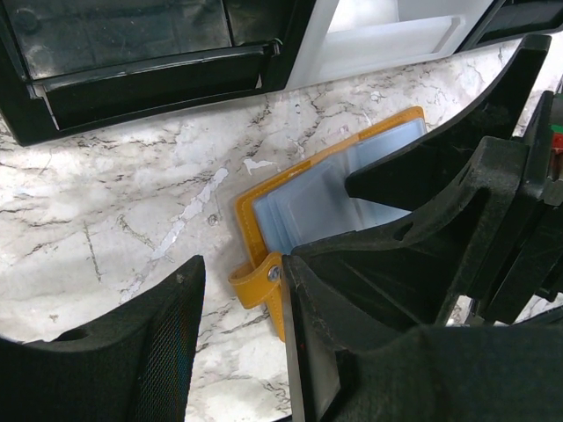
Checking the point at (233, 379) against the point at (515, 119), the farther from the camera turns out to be the point at (233, 379).
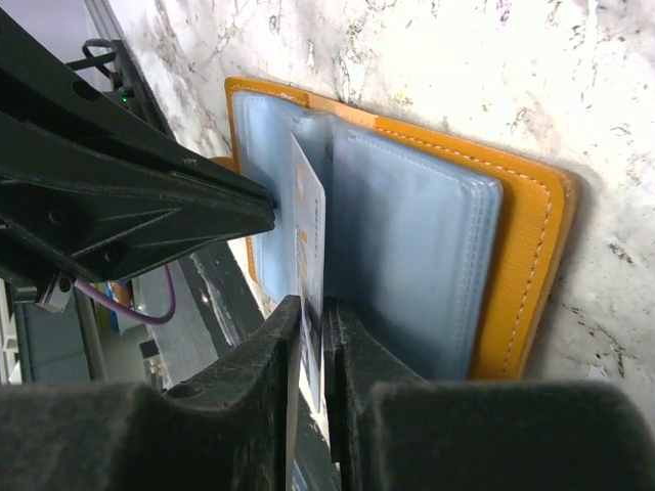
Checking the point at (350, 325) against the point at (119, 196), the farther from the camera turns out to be the point at (119, 196).
